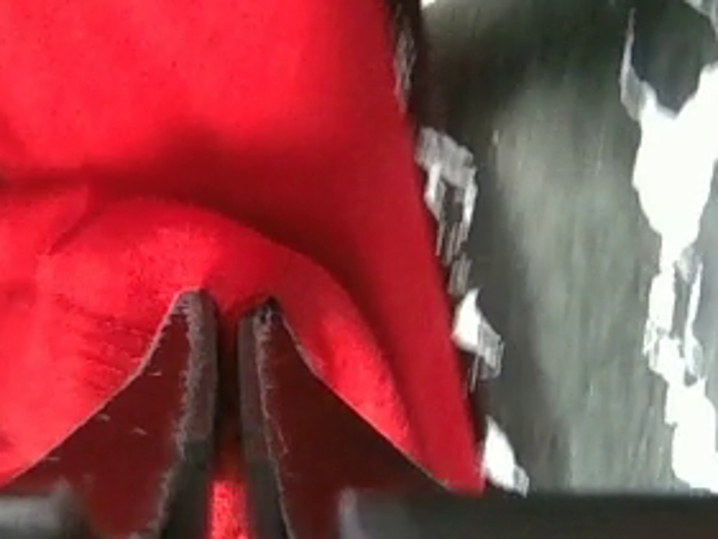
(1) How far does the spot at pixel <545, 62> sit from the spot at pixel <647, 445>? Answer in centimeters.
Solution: 7.6 cm.
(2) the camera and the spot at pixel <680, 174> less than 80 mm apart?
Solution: No.
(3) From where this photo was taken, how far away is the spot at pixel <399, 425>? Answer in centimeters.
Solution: 18.9 cm.
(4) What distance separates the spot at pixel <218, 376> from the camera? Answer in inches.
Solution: 4.3 in.
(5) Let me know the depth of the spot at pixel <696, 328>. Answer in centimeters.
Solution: 16.8 cm.
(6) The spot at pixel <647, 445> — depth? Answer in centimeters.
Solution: 18.8 cm.
